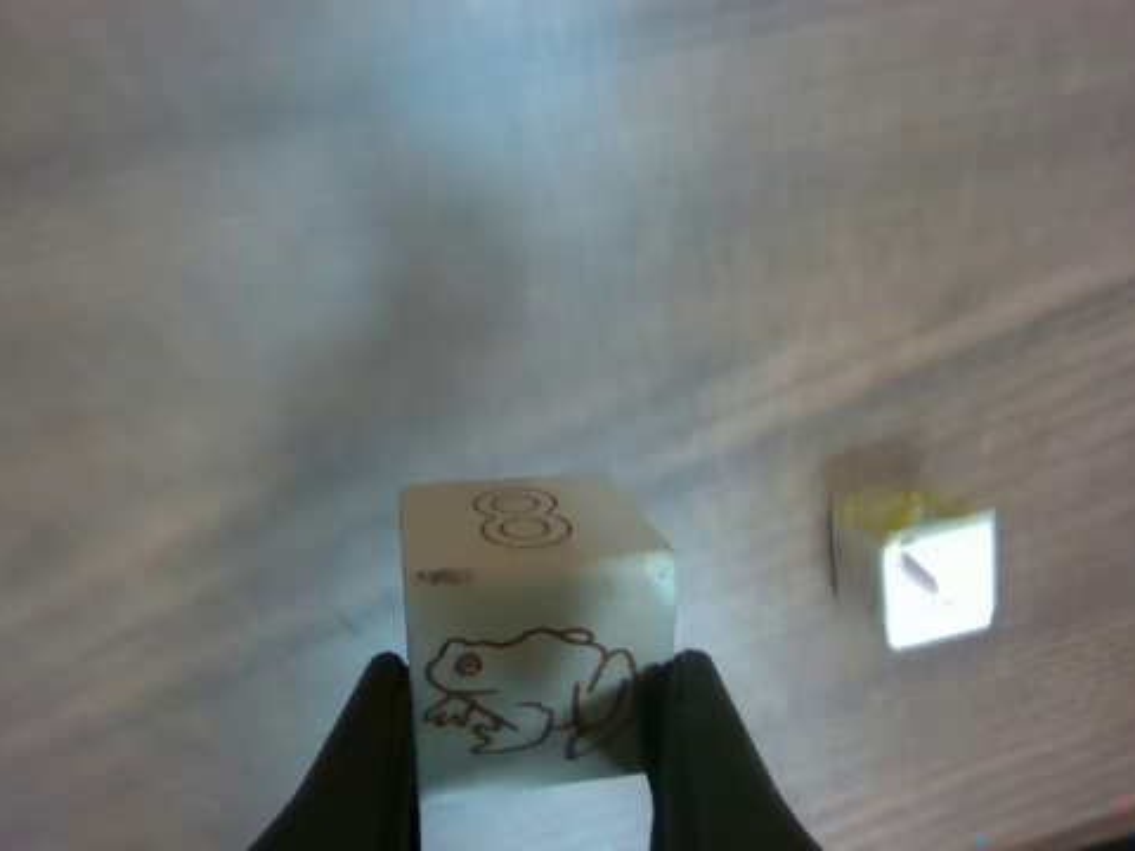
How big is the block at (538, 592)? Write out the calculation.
Physical size: about 4.1 cm
Opposite edges: (532, 478), (550, 782)
Apparent size = sqrt((550 - 532)^2 + (782 - 478)^2) = 305 px
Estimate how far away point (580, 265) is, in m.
0.198
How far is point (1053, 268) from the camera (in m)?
0.212
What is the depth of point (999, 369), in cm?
21.8
